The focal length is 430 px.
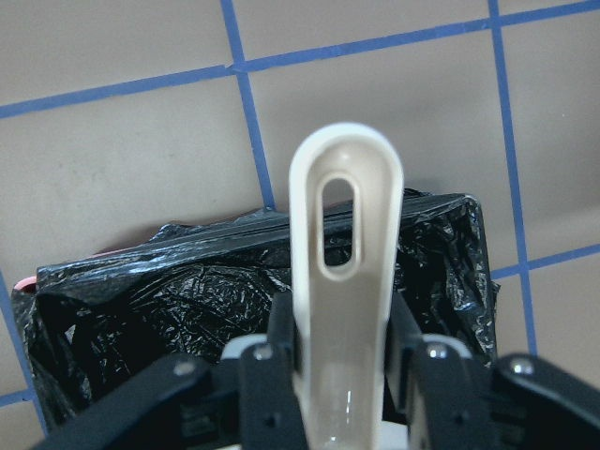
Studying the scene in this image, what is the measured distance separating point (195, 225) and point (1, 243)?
6.41 inches

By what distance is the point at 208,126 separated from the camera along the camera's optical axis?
0.383m

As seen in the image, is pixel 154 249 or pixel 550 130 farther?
pixel 550 130

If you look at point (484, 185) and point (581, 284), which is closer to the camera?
point (484, 185)

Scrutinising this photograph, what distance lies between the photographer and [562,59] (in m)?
0.422

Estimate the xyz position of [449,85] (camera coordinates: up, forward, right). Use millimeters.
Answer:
(131, 410, 137)

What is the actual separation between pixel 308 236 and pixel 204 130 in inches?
10.61

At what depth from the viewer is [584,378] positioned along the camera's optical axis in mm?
469

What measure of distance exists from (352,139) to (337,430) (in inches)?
4.42

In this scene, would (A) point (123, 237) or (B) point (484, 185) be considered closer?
(A) point (123, 237)

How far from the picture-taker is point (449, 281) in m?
0.324

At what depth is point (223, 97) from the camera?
0.383m

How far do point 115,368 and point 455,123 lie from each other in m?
0.359

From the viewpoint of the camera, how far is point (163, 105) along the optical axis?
376 millimetres

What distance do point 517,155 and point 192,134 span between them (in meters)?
0.310

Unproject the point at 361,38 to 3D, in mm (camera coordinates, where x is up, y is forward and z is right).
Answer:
(169, 395, 52)

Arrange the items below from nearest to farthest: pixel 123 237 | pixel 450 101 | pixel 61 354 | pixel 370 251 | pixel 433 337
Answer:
1. pixel 433 337
2. pixel 370 251
3. pixel 61 354
4. pixel 123 237
5. pixel 450 101

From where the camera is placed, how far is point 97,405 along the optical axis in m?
0.090

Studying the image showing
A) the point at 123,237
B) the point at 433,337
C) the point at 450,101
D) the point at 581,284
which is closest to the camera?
the point at 433,337

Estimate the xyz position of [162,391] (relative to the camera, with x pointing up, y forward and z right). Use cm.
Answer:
(-3.7, 9.5, -3.1)

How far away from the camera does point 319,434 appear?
0.167 m

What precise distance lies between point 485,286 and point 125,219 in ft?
0.991

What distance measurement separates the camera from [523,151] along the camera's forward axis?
0.426m
